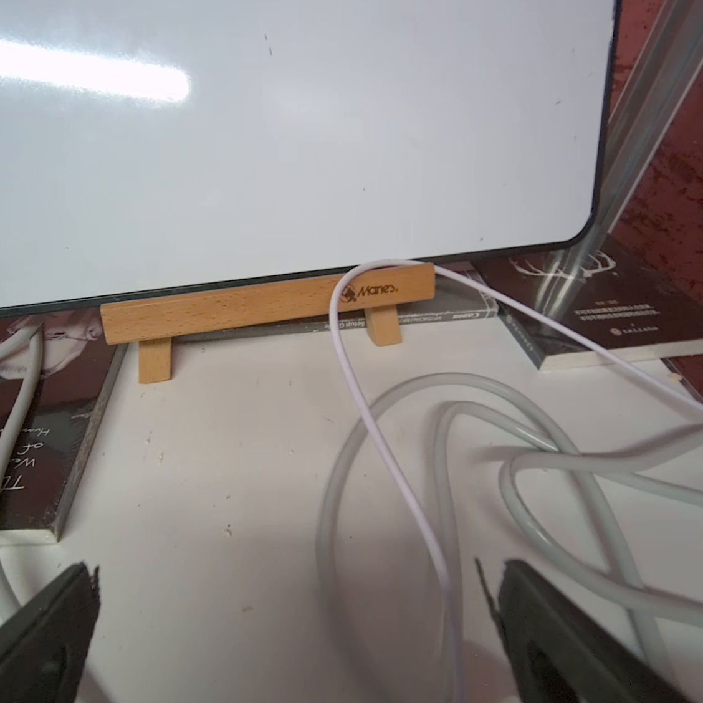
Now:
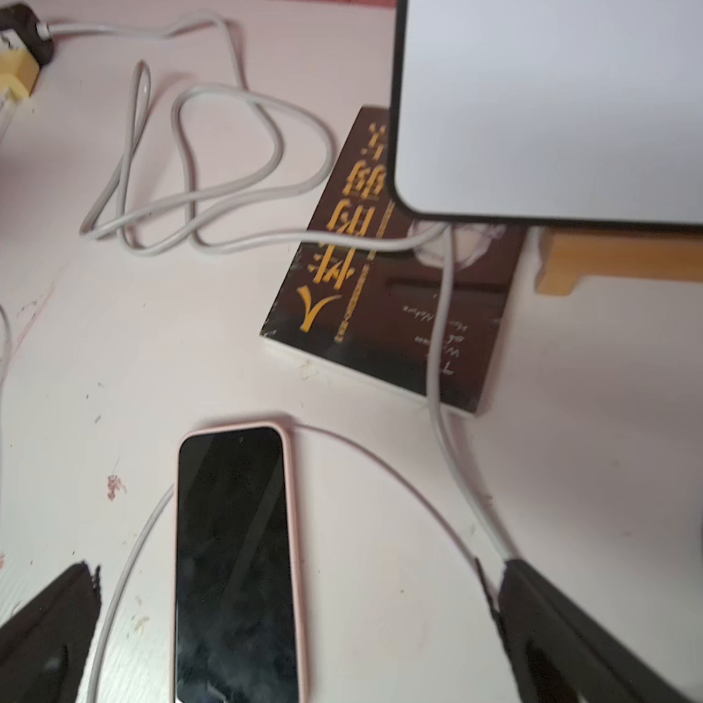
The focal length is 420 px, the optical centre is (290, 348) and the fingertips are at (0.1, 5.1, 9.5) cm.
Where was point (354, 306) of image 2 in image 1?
out of view
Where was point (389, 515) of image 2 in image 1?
out of view
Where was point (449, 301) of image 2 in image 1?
[25, 409]
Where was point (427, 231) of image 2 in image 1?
[6, 343]
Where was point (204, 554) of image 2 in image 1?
out of view
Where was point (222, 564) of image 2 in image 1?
out of view
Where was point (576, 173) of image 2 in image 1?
[110, 242]
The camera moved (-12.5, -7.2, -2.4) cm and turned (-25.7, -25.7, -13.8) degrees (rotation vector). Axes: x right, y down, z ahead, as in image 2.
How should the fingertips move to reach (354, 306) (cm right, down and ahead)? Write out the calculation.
In image 1: out of view, so can't triangulate
Depth by eye ≈ 28.8 cm
Right of the camera ≈ 4.4 cm
Down from the camera ≈ -2.7 cm
Offset = (right, down, depth) - fingertips = (4.4, -2.7, 28.8) - (0.1, 5.1, 9.5) = (4.3, -7.8, 19.3) cm
If I closed now, would that point be between the fingertips? no
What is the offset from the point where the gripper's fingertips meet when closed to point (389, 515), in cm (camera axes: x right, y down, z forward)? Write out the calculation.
In image 1: out of view, so can't triangulate
Depth by eye ≈ 24.6 cm
Right of the camera ≈ 5.8 cm
Down from the camera ≈ 9.1 cm
Offset = (right, down, depth) - fingertips = (5.8, 9.1, 24.6) - (0.1, 5.1, 9.5) = (5.7, 4.0, 15.1) cm
If I closed now, would that point be between the fingertips? no
